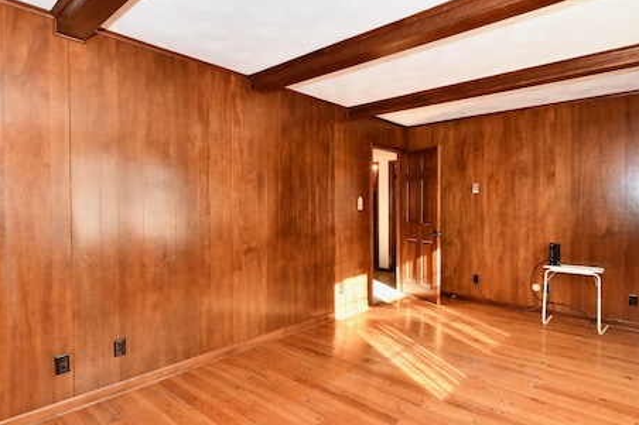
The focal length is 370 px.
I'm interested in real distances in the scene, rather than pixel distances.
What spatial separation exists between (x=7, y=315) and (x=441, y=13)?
132 inches

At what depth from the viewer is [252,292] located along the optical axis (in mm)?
3877

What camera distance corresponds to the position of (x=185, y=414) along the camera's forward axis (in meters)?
2.67

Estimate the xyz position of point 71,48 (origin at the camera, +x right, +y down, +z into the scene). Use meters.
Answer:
(-1.70, -1.14, 2.75)

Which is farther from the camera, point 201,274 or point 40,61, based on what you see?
point 201,274

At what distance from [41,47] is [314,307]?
11.1ft

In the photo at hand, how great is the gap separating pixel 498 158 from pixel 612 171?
1343 mm

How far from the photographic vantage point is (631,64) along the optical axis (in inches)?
107

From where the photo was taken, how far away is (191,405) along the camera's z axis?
278cm

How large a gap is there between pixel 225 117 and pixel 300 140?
0.97 metres

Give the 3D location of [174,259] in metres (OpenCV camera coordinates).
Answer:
(-1.20, 0.39, 3.31)

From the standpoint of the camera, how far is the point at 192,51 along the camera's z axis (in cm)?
321

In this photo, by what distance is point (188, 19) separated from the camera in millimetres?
2641

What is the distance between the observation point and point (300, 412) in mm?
2597

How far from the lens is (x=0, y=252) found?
100 inches

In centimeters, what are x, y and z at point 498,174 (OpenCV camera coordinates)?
(252, -53, 492)

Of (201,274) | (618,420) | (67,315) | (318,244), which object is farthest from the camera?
(318,244)

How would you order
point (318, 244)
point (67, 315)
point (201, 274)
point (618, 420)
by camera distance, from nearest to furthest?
point (618, 420) < point (67, 315) < point (201, 274) < point (318, 244)

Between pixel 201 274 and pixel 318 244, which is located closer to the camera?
pixel 201 274

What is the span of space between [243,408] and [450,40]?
3128mm

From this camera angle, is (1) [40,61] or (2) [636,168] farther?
(2) [636,168]

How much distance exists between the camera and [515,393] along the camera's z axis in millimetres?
2676

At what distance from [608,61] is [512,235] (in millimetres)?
2551
